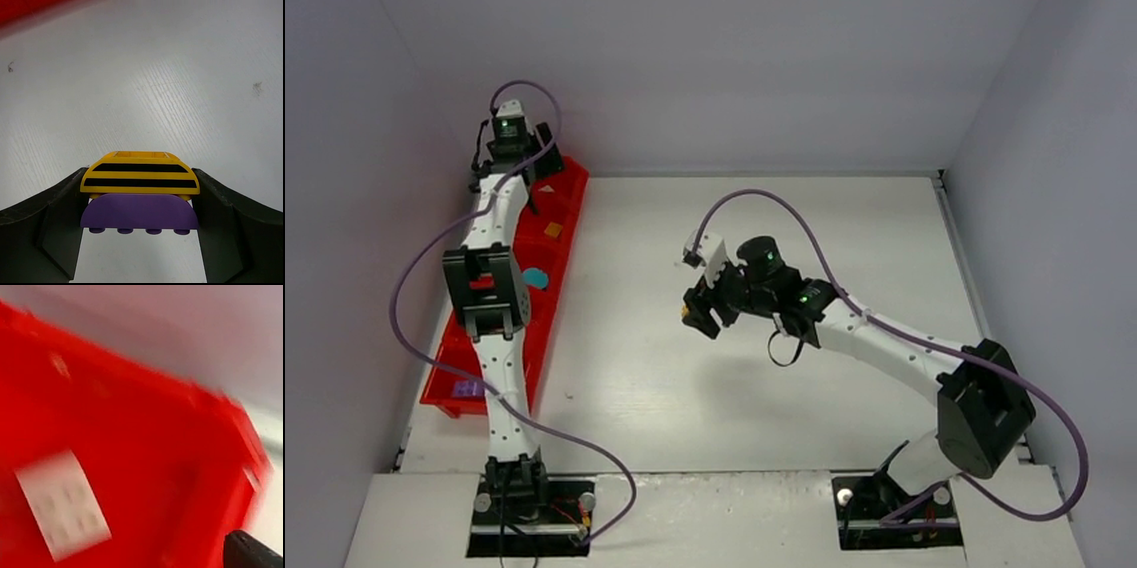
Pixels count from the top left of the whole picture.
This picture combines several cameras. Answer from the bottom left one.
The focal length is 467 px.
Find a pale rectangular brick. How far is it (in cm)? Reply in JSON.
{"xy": [62, 505], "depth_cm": 23.4}
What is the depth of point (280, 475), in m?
0.282
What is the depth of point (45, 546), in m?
0.246
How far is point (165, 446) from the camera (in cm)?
25.2
